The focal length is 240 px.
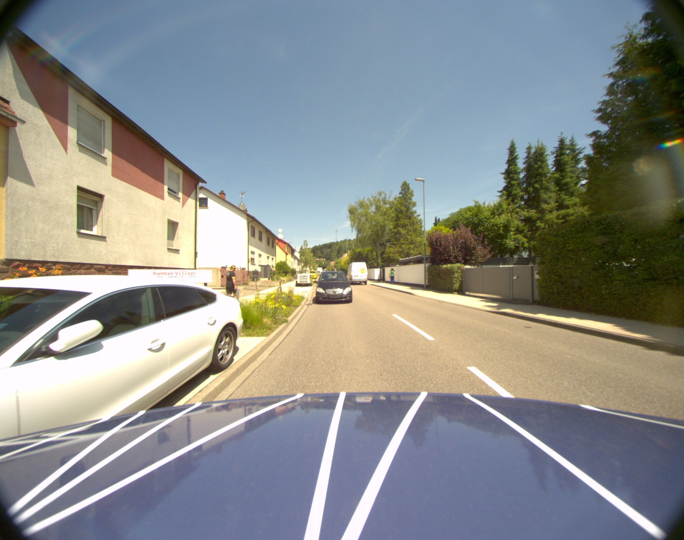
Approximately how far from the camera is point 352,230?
133ft

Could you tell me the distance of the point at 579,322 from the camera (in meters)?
6.61

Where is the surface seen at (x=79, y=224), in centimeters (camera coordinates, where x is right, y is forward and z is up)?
(-879, 800, 160)

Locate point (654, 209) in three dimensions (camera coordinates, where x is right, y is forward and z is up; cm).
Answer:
(708, 547, 143)

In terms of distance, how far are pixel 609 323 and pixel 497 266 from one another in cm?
1297

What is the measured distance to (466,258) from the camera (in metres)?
15.7

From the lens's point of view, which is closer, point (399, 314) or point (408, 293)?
point (399, 314)

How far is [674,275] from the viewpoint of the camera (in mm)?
5202

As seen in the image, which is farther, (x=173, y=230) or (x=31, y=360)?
(x=173, y=230)

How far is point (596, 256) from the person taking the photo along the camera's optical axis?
6599 mm

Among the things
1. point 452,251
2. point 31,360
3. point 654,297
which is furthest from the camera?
point 452,251

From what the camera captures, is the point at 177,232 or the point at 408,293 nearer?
the point at 177,232

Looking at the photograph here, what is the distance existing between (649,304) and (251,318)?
374 inches

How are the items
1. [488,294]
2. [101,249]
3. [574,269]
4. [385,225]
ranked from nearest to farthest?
[574,269], [101,249], [488,294], [385,225]

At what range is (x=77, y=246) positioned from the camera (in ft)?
24.3

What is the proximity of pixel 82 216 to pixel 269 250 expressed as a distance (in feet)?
88.2

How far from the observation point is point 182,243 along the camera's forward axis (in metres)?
13.0

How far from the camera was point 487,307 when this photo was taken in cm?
1005

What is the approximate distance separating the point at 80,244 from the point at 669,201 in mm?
16802

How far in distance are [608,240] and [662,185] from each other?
69.1 inches

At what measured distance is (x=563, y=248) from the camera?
24.4ft

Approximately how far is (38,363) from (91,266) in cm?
910

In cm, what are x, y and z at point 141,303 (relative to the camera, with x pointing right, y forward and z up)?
(-204, 243, -31)
